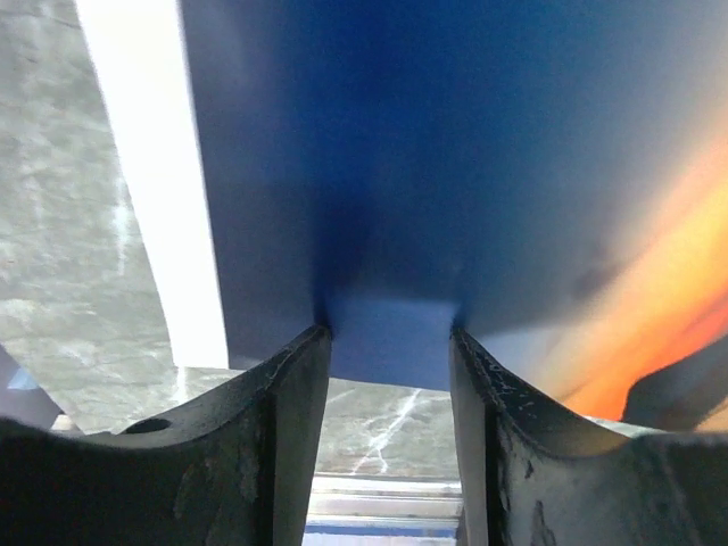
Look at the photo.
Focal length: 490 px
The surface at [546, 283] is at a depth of 0.128 m.
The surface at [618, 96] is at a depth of 0.091 m.
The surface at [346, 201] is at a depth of 0.116 m.
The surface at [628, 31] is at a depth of 0.083 m.
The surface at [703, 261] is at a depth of 0.116 m.
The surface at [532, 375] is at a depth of 0.156 m.
